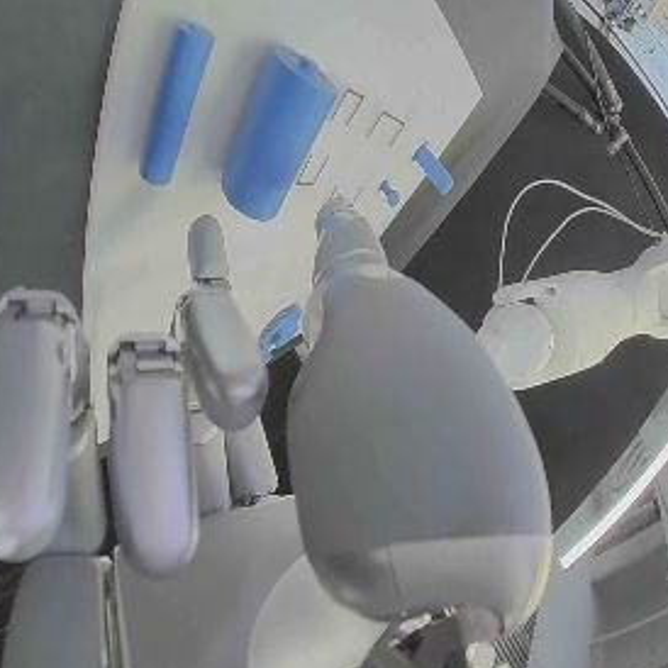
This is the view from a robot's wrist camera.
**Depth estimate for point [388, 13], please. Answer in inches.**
approx. 5.8 in

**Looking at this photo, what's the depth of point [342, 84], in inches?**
approx. 6.5 in

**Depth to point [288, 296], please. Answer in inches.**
approx. 14.2 in

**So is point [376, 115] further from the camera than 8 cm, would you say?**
yes

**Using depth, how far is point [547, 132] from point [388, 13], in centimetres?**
approx. 74.7 cm

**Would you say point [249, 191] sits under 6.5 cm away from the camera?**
no

